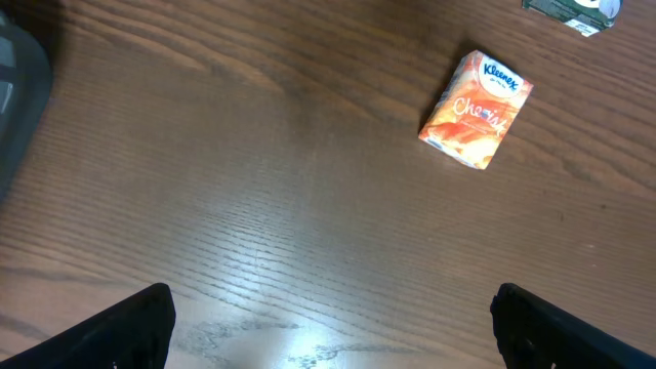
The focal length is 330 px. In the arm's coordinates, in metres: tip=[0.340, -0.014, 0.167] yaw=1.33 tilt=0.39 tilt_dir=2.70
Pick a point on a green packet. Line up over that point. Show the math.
Green packet: pixel (588, 15)
Going straight down, the gripper lands at: (310, 211)
Gap right in the picture ≈ 0.207 m
Gap up in the picture ≈ 0.152 m
Picture right, in the arm's axes = (cos(yaw), sin(yaw)) = (cos(1.33), sin(1.33)) = (0.238, 0.971)
Picture up, in the arm's axes = (-sin(yaw), cos(yaw)) = (-0.971, 0.238)
Move = gap right × picture right + gap up × picture up = 0.207 × (0.238, 0.971) + 0.152 × (-0.971, 0.238) = (-0.098, 0.237) m
Target = tip + move = (0.340, -0.014) + (-0.098, 0.237) = (0.242, 0.223) m
Distance to move = √((-0.098)² + 0.237²) = 0.256 m
Lined up before the move (within 0.02 m)? 0.256 ≥ 0.02, so no
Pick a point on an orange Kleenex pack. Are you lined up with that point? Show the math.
Orange Kleenex pack: pixel (486, 93)
Going straight down, the gripper lands at: (310, 211)
Gap right in the picture ≈ 0.125 m
Gap up in the picture ≈ 0.090 m
Picture right, in the arm's axes = (cos(yaw), sin(yaw)) = (cos(1.33), sin(1.33)) = (0.238, 0.971)
Picture up, in the arm's axes = (-sin(yaw), cos(yaw)) = (-0.971, 0.238)
Move = gap right × picture right + gap up × picture up = 0.125 × (0.238, 0.971) + 0.090 × (-0.971, 0.238) = (-0.058, 0.143) m
Target = tip + move = (0.340, -0.014) + (-0.058, 0.143) = (0.282, 0.129) m
Distance to move = √((-0.058)² + 0.143²) = 0.154 m
Lined up (within 0.02 m)? 0.154 ≥ 0.02, so no
